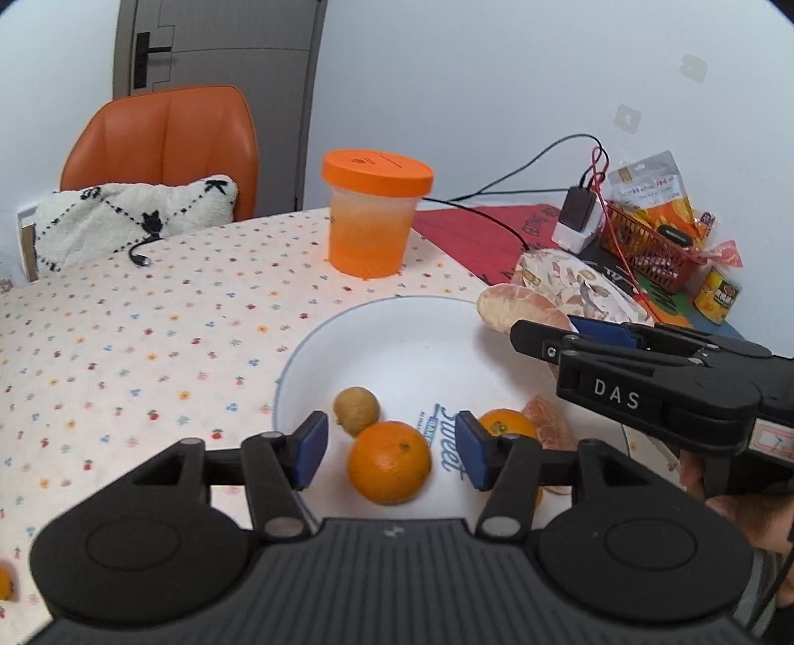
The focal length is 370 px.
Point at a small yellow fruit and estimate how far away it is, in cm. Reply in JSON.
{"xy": [356, 411], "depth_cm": 19.6}
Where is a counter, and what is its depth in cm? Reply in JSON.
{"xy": [124, 348], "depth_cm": 22.8}
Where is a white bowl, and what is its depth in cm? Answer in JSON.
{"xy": [308, 348], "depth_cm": 21.1}
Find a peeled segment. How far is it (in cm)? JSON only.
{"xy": [549, 422], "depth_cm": 21.1}
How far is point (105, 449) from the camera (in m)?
0.165
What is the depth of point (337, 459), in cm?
18.5
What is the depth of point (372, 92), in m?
1.116
